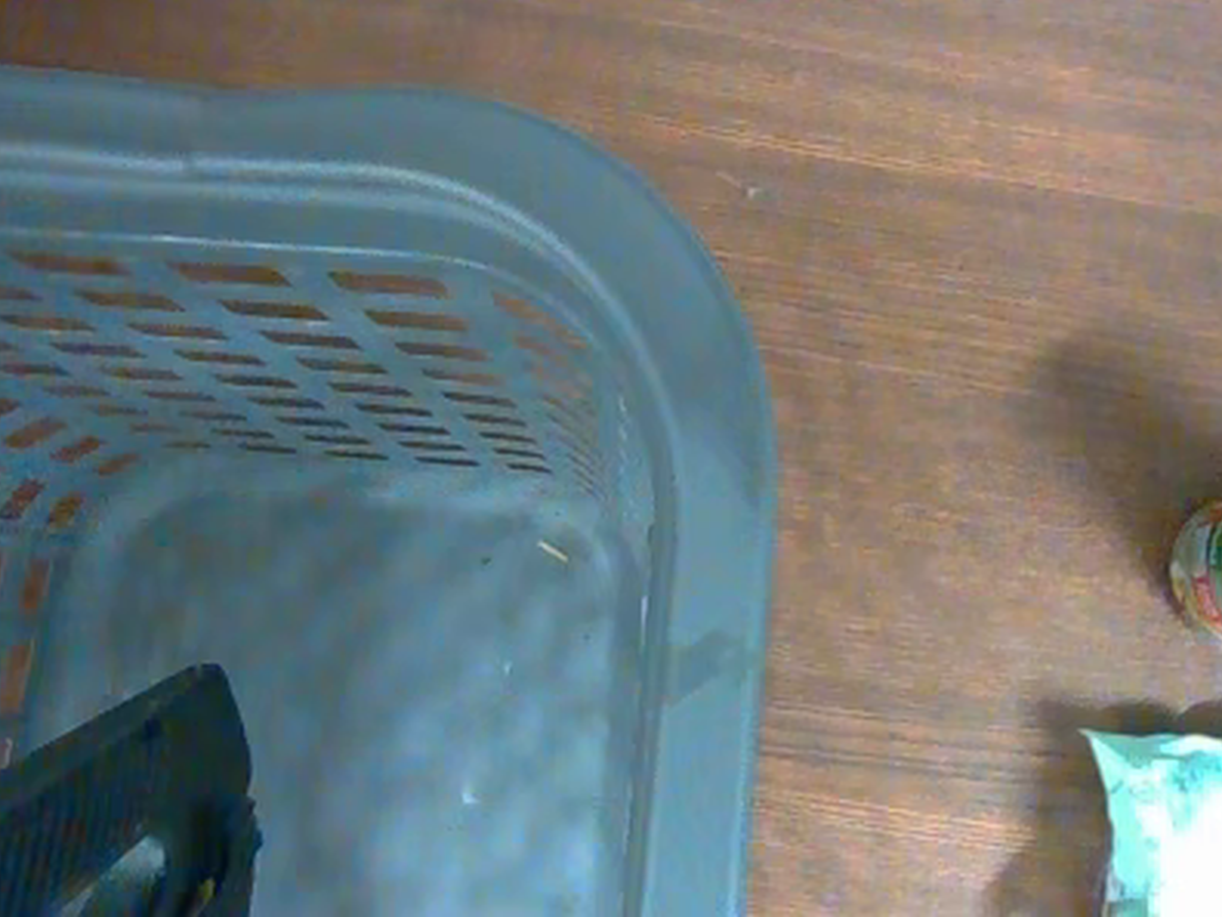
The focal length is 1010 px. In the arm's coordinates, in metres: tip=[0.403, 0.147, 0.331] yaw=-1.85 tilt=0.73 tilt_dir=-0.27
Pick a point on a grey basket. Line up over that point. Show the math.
Grey basket: pixel (257, 381)
Where the gripper would land: (739, 688)
Offset right in the picture ≈ -0.152 m
Offset up in the picture ≈ 0.083 m
Picture right, in the arm's axes = (cos(yaw), sin(yaw)) = (cos(-1.85), sin(-1.85)) = (-0.276, -0.961)
Picture up, in the arm's axes = (-sin(yaw), cos(yaw)) = (0.961, -0.276)
Move = offset right × picture right + offset up × picture up = -0.152 × (-0.276, -0.961) + 0.083 × (0.961, -0.276) = (0.122, 0.123) m
New position = tip + move = (0.403, 0.147) + (0.122, 0.123) = (0.525, 0.270) m
Length of the move = √(0.122² + 0.123²) = 0.173 m
Already lined up (within 0.02 m)? 0.173 ≥ 0.02, so no
